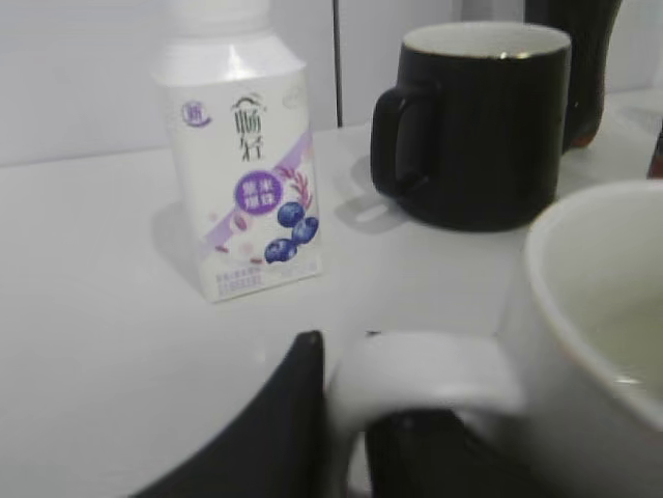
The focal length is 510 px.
<question>Looking at the image, is the handle at (397, 99) situated on the gripper's left or right?</question>
<answer>right</answer>
<question>Range to the handle at (397, 99) (centimetres)?</question>
<answer>approx. 22.5 centimeters</answer>
<question>Going by the picture from the wrist, should the gripper shift up or shift down to point at the handle at (397, 99)?</question>
<answer>up</answer>
